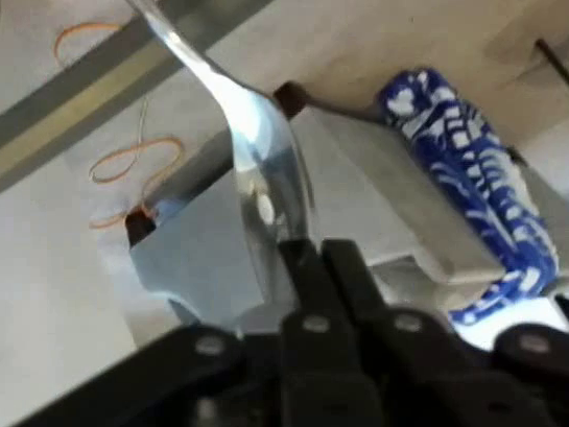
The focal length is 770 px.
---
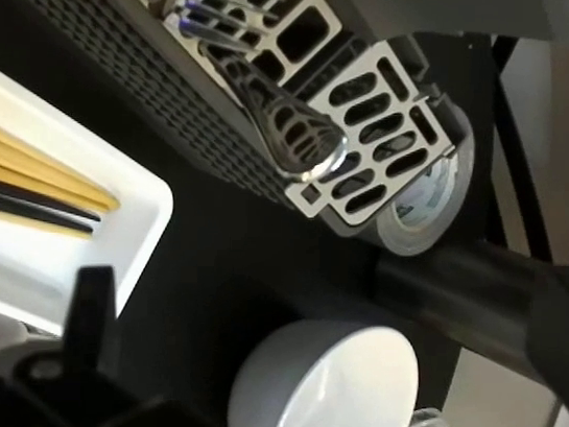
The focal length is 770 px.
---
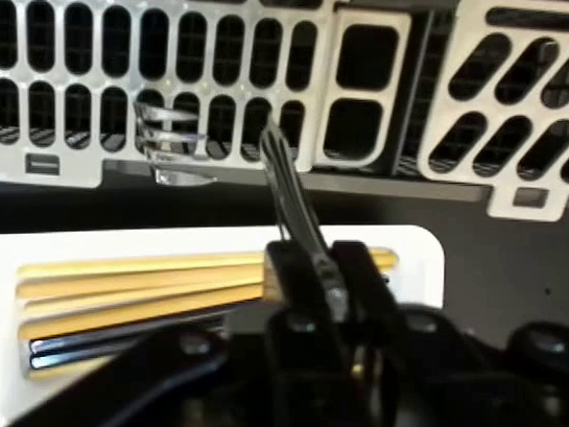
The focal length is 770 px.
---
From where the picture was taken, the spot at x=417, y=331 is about 13 centimetres away.
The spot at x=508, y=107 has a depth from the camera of 27 centimetres.
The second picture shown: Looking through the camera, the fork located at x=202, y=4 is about 29 centimetres away.
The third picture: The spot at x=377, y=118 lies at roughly 28 centimetres from the camera.
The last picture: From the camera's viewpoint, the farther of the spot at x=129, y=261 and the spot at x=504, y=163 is the spot at x=129, y=261.
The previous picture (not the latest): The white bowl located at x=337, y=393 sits 63 centimetres from the camera.
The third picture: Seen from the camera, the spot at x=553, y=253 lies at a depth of 44 centimetres.
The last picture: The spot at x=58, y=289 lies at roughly 39 centimetres from the camera.
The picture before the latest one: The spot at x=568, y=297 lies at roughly 15 centimetres from the camera.
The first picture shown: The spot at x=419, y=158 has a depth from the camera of 254 centimetres.
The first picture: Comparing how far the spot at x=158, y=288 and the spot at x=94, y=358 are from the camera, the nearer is the spot at x=94, y=358.
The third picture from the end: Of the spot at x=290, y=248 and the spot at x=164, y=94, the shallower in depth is the spot at x=290, y=248.
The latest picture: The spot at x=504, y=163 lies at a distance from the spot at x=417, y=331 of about 17 centimetres.
